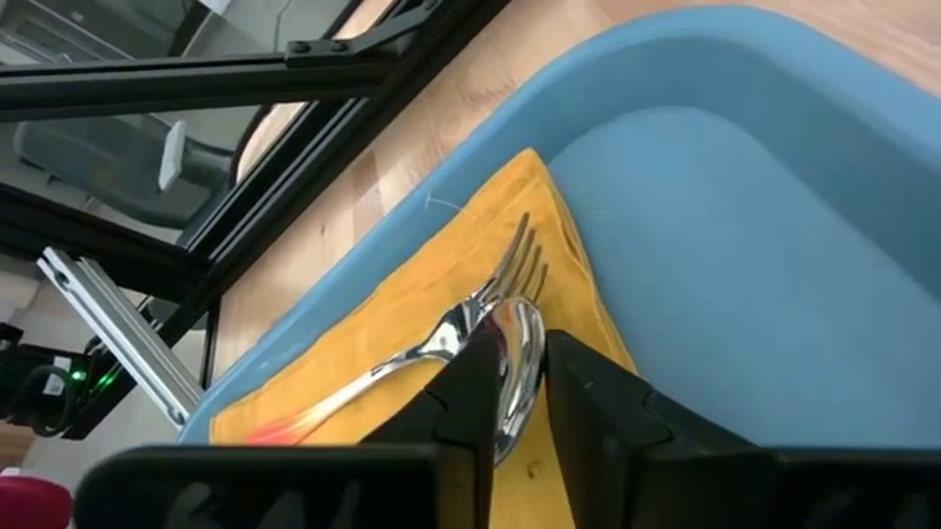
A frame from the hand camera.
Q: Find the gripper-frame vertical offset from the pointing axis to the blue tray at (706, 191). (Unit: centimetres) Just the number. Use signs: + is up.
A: 2.9
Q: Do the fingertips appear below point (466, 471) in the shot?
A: No.
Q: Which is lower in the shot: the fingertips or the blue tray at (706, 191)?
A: The fingertips.
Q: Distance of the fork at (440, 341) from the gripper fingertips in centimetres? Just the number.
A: 6.1
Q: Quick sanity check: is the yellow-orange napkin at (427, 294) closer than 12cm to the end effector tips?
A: Yes.
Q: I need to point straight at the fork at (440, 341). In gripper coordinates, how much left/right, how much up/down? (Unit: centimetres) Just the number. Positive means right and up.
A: [-2.2, -2.7]
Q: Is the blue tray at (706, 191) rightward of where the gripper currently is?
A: Yes.
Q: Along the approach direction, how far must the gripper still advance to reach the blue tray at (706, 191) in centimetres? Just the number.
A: 3.7
